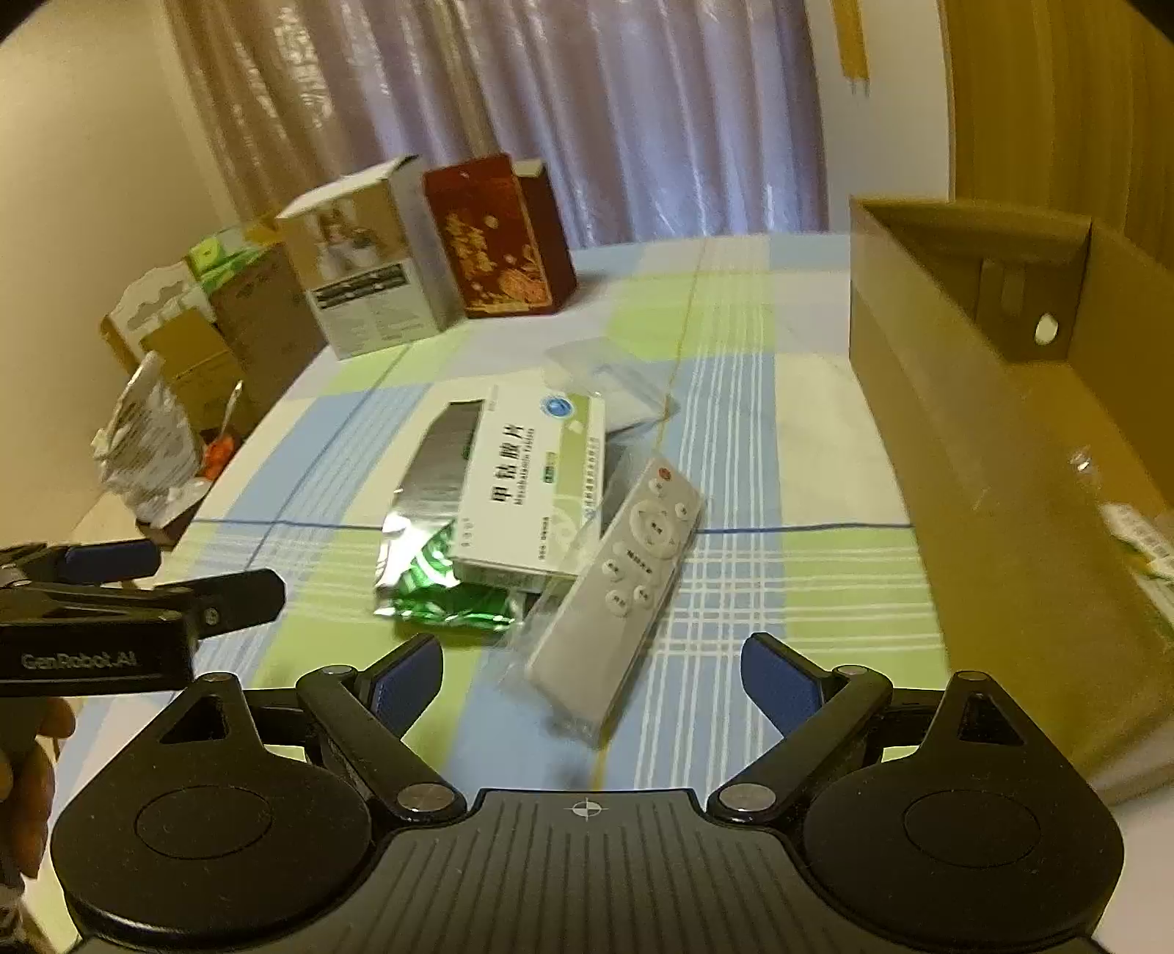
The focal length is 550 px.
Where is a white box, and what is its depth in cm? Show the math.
Pixel: (532, 492)
Edges: (465, 476), (599, 498)
Apparent size = sqrt((599 - 465)**2 + (498 - 476)**2) = 136 px
True size ~ 7.0 cm
Depth = focal length * true size / apparent size = 550 * 7.0 / 136 = 28.3 cm
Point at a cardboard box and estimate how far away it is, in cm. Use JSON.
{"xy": [360, 236], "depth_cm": 45.7}
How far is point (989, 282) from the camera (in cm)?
28.7
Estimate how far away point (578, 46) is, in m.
1.015
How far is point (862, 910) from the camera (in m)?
0.037
